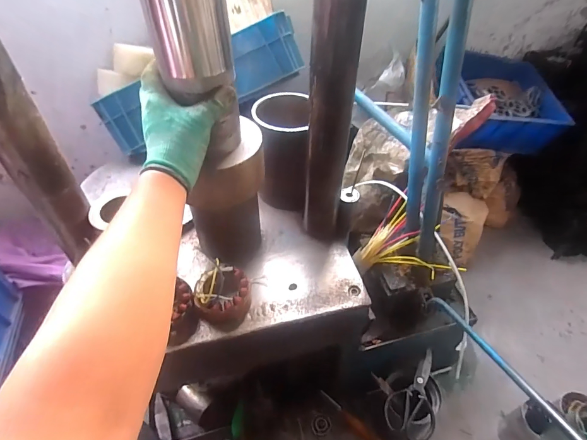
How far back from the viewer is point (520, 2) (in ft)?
3.708

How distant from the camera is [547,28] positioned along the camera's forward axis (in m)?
1.237

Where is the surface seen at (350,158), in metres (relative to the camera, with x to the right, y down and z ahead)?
(0.137, -0.146, 0.871)

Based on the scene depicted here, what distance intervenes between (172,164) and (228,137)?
107mm

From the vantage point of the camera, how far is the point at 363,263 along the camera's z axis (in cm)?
73.2

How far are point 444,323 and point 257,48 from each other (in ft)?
2.301

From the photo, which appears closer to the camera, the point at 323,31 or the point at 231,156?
the point at 323,31

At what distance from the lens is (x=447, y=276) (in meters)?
0.741

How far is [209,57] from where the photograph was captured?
43.7 cm

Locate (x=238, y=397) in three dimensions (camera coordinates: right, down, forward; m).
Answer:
(-0.125, 0.411, 0.840)

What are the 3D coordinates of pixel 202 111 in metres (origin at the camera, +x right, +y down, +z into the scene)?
(-0.104, -0.124, 0.430)

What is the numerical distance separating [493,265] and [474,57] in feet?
2.298

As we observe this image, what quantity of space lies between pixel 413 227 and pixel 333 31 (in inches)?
15.87

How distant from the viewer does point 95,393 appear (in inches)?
9.03

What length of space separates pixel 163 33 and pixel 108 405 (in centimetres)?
37.1

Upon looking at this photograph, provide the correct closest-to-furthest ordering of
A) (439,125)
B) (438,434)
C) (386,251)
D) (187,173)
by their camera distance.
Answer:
(187,173) → (439,125) → (386,251) → (438,434)

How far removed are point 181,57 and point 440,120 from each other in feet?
1.200

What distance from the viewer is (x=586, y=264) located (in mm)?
1200

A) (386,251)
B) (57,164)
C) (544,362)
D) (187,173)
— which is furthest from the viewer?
(544,362)

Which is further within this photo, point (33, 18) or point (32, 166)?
point (33, 18)

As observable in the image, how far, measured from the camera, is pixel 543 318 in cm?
104.8

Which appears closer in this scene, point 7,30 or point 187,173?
point 187,173

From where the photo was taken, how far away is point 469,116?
751 millimetres
